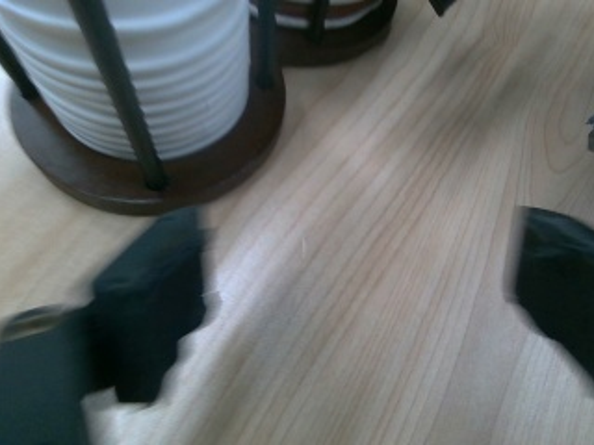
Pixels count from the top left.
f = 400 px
Of the spot at pixel x=151, y=423 and the spot at pixel x=60, y=423, the lower depth value goes to the spot at pixel x=60, y=423.
In the real scene, the spot at pixel x=431, y=162 and the spot at pixel x=151, y=423 are separated by 0.148 meters, point to point.
Along the camera's viewing axis, the spot at pixel x=444, y=91 is 0.199 meters out.
